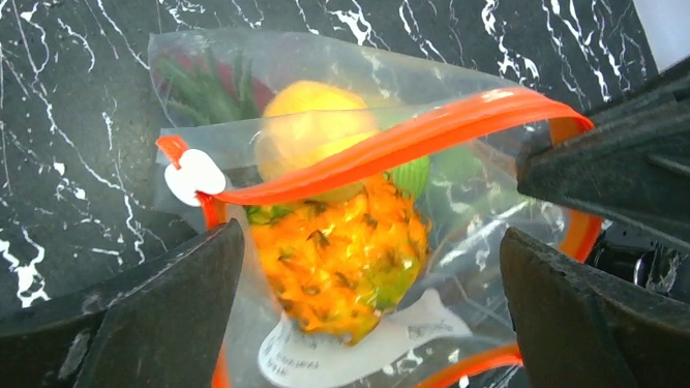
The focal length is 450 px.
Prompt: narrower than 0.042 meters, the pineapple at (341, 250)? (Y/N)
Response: N

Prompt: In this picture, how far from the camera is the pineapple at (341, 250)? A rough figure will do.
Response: 0.22 meters

